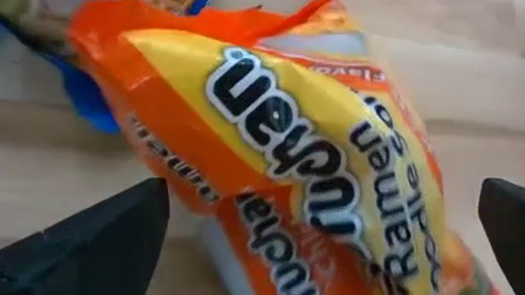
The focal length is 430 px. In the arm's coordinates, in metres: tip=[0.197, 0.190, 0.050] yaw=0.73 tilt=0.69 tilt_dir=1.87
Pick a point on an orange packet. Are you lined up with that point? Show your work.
Orange packet: pixel (311, 184)
Spot straight below the gripper: (327, 196)
Offset right in the picture: about -0.006 m
Offset up in the picture: about 0.002 m
Picture right, in the arm's axes = (cos(yaw), sin(yaw)) = (cos(0.73), sin(0.73)) = (0.745, 0.667)
Picture up, in the arm's axes = (-sin(yaw), cos(yaw)) = (-0.667, 0.745)
Move = offset right * picture right + offset up * picture up = -0.006 * (0.745, 0.667) + 0.002 * (-0.667, 0.745) = (-0.006, -0.003) m
Goal = tip + move = (0.197, 0.190) + (-0.006, -0.003) = (0.191, 0.187) m
Length of the move = sqrt((-0.006)^2 + (-0.003)^2) = 0.007 m
Lined up (within 0.02 m)? 0.007 < 0.02, so yes
